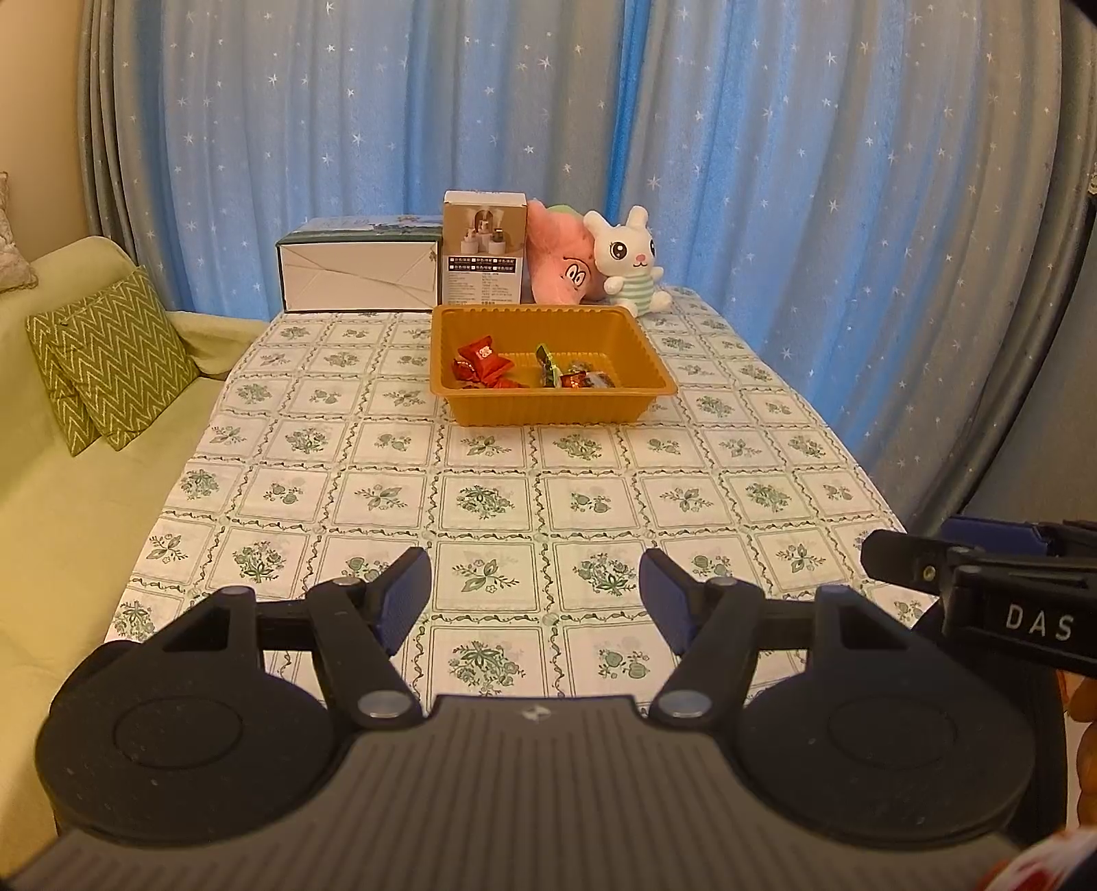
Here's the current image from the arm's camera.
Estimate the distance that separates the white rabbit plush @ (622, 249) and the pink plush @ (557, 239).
10.9 centimetres

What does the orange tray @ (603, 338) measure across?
27.2 centimetres

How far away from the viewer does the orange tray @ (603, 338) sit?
71.3 centimetres

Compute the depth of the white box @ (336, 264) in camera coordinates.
74.5 centimetres

